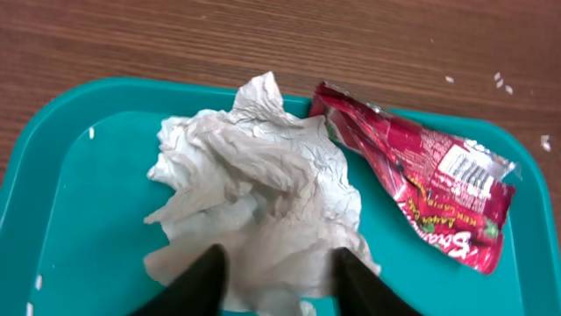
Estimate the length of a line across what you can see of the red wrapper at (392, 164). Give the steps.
Actual size ≈ 11.6 cm
Opposite edges: (329, 132), (504, 220)
Apparent size = √((504 - 329)² + (220 - 132)²) = 196 px
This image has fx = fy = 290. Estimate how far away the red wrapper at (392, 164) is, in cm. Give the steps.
Distance from the camera = focal length × actual size / apparent size = 290 × 11.6 / 196 = 17.2 cm
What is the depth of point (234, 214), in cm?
13.3
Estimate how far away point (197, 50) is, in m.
0.19
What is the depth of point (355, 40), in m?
0.21
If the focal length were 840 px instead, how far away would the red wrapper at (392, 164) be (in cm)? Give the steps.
Distance from the camera = focal length × actual size / apparent size = 840 × 11.6 / 196 = 49.7 cm
